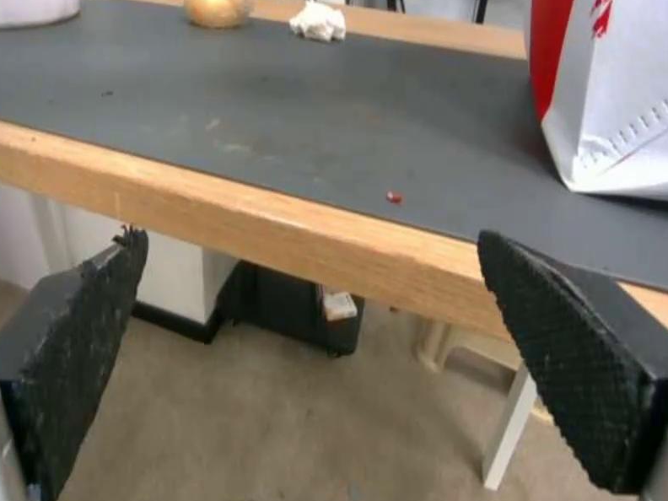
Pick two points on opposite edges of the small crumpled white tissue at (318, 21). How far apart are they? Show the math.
Real span ≈ 6.3 cm
Endpoints: (297, 14), (346, 30)
Apparent span = √((346 − 297)² + (30 − 14)²) = 52 px
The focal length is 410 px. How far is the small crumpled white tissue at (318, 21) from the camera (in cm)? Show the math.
Distance from the camera = focal length × real span ÷ apparent span = 410 × 6.3 ÷ 52 = 49.7 cm
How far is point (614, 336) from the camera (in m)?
0.079
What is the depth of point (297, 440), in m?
1.050
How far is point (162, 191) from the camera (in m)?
0.230
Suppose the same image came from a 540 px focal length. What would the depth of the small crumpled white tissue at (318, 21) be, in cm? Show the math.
Distance from the camera = focal length × real span ÷ apparent span = 540 × 6.3 ÷ 52 = 65.4 cm
